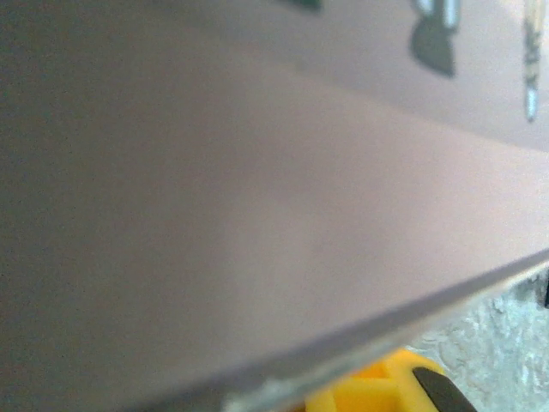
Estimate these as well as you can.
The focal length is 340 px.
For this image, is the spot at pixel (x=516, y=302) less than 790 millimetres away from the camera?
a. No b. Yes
b. Yes

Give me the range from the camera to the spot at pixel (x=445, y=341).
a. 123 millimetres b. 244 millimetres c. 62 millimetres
b. 244 millimetres

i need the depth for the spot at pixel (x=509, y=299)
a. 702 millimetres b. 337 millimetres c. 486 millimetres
b. 337 millimetres

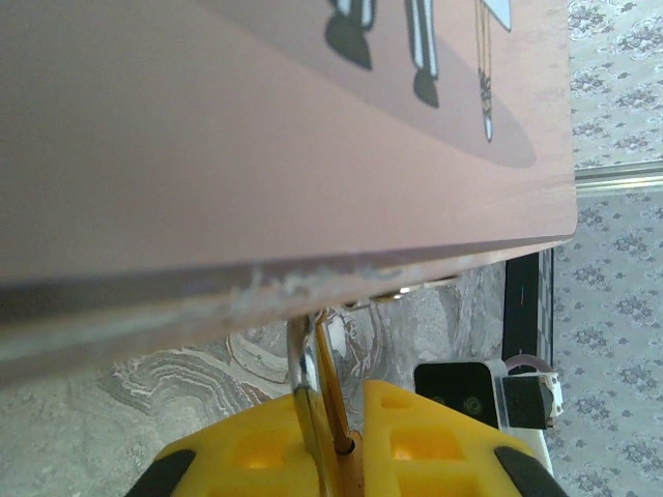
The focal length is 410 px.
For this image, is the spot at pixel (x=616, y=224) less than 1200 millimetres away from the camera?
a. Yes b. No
a. Yes

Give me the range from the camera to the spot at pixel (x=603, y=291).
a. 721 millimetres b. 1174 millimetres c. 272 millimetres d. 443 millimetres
a. 721 millimetres

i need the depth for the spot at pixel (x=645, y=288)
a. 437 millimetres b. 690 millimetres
b. 690 millimetres

